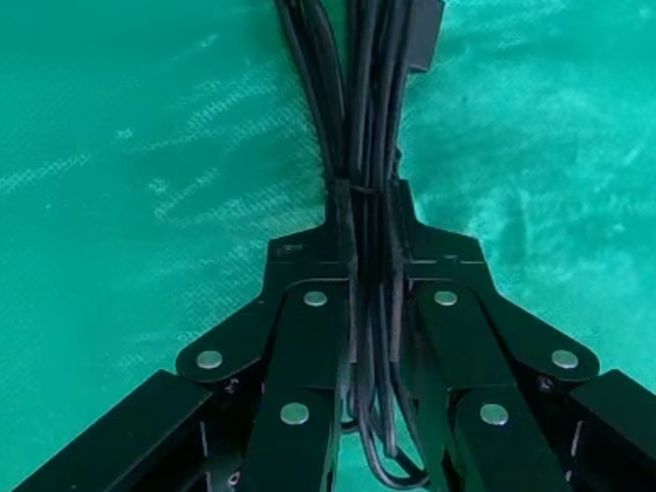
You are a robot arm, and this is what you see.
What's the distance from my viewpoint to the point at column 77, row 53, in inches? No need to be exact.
7in.
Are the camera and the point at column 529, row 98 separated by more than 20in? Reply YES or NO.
NO.
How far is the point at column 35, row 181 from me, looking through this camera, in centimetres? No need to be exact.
17cm.
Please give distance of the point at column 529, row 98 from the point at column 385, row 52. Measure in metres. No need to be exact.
0.05m.
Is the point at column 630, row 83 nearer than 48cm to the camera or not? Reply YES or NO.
YES.
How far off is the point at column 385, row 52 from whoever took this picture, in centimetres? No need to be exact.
16cm.
